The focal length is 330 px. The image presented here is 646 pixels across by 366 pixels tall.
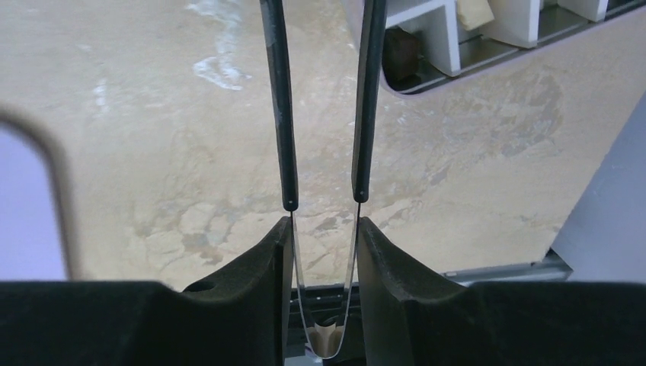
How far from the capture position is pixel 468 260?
393mm

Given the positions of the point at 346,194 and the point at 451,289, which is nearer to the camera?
the point at 451,289

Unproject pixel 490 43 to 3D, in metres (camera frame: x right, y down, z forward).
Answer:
(0.105, -0.095, 0.214)

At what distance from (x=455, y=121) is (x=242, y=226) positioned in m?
0.211

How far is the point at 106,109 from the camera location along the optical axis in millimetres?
229

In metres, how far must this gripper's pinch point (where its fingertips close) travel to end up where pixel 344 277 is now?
0.248

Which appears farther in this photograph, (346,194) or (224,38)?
(346,194)

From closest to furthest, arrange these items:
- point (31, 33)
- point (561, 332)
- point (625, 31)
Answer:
point (561, 332)
point (31, 33)
point (625, 31)

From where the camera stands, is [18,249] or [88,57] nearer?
[88,57]

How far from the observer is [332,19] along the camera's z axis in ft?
0.706

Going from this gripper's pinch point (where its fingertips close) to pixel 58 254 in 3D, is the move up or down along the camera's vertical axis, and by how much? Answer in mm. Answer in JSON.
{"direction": "down", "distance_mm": 44}

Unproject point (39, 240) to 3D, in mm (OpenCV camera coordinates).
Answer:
(-251, 45, 284)

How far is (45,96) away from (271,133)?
0.151 metres

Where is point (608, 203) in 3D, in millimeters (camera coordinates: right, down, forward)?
(314, 17, 368)

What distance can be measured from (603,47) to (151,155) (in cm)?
36.1

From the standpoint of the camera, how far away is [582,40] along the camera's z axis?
24.8 centimetres

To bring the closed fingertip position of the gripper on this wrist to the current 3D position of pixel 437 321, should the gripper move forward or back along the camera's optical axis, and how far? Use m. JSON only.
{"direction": "back", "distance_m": 0.105}

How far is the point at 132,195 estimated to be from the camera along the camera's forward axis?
0.274m

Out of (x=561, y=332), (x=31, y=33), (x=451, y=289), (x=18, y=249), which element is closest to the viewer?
(x=561, y=332)

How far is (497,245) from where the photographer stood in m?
0.385

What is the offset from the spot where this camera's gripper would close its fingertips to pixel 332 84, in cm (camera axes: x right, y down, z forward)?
(0.4, -9.1, 9.2)

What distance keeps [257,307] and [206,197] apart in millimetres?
239

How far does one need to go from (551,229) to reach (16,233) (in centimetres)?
53.3

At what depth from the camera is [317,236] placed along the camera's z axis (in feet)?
1.093

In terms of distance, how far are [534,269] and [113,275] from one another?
0.499m

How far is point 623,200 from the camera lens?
35.0 cm

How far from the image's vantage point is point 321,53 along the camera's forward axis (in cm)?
22.7
